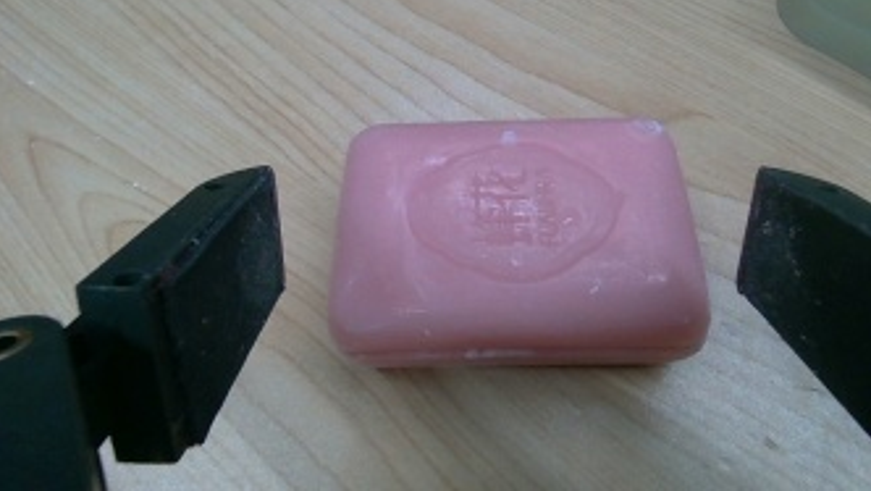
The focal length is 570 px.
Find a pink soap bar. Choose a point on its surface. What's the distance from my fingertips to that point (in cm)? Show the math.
Where the fingertips would meet: at (508, 219), depth ≈ 11.2 cm
Pink soap bar: at (515, 261), depth ≈ 11.4 cm
Forward = object depth - fingertip depth = 11.4 - 11.2 = 0.2 cm
Right of the fingertips ≈ 0.2 cm
Down from the fingertips ≈ 0.8 cm
Distance = √(forward² + right² + down²) = √(0.2² + 0.2² + 0.8²) = 0.8 cm
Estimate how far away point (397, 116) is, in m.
0.169
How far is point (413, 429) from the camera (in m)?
0.124
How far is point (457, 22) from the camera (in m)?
0.189
